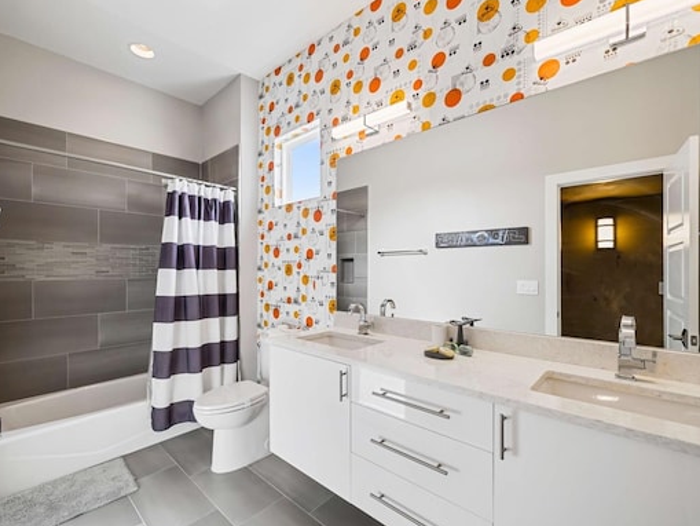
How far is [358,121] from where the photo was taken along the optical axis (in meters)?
2.05

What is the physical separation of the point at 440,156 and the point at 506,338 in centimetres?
95

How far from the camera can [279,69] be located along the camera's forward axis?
2719 millimetres

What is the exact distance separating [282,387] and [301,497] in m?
0.63

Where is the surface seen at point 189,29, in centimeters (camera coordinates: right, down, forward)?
(-104, -152, 230)

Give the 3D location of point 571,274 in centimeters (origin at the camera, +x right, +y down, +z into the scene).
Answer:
(91, 5, 137)

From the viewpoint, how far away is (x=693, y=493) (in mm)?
739

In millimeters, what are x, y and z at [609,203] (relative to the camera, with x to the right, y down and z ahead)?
(1011, -231, 1292)

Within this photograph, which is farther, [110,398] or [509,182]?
[110,398]

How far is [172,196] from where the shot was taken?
2448mm

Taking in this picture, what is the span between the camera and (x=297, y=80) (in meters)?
2.56

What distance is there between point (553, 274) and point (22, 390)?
10.9ft

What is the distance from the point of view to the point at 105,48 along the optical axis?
251cm

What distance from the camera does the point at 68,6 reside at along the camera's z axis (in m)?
2.13

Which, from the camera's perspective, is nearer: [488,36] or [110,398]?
[488,36]

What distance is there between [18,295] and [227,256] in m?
1.35

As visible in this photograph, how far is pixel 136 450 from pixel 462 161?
2725mm

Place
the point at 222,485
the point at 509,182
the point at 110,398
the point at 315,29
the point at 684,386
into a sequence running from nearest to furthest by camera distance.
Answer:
the point at 684,386 → the point at 509,182 → the point at 222,485 → the point at 315,29 → the point at 110,398

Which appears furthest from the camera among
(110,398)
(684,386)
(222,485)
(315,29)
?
(110,398)

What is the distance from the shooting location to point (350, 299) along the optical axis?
2.17 m

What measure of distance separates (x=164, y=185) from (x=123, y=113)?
72cm

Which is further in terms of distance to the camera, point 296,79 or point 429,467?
point 296,79

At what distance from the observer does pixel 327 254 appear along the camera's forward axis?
7.55 feet
